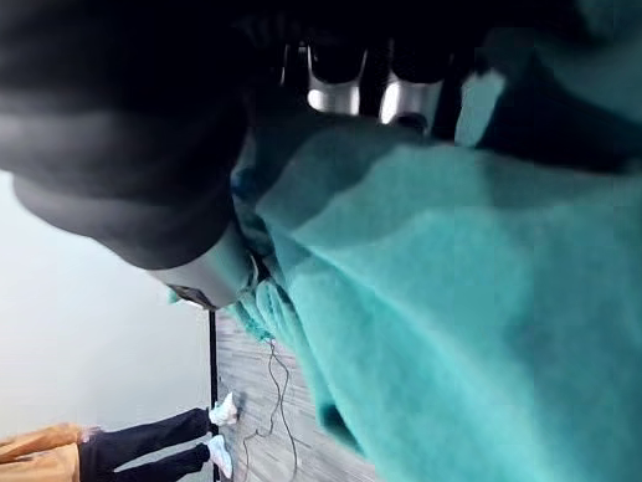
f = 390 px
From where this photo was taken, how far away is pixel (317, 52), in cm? 8.7 centimetres.
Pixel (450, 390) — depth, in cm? 7.5 centimetres.
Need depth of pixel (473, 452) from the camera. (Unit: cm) 7.2 centimetres.
